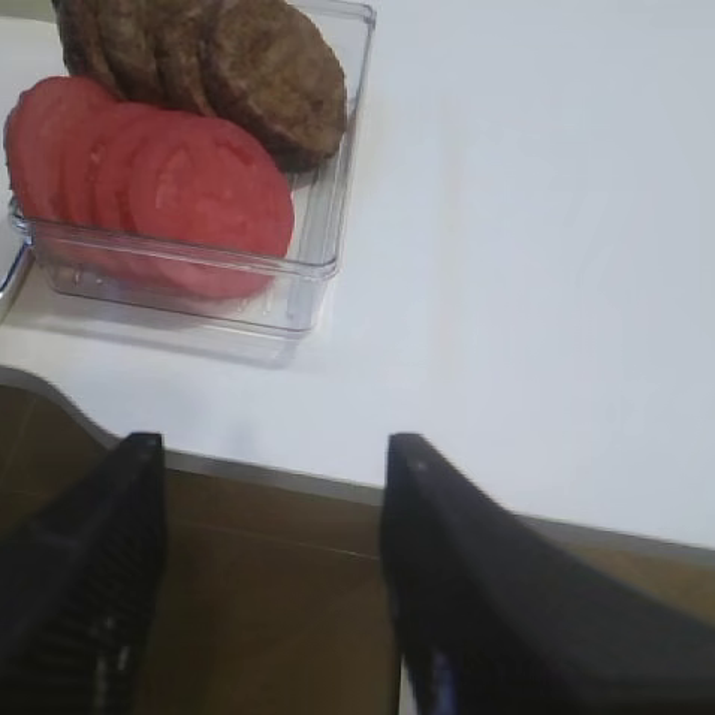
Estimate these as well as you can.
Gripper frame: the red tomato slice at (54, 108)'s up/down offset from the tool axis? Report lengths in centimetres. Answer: up: 4.5cm
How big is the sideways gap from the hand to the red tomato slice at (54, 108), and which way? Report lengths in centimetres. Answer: left: 9.0cm
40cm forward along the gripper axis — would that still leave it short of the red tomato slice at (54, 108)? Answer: no
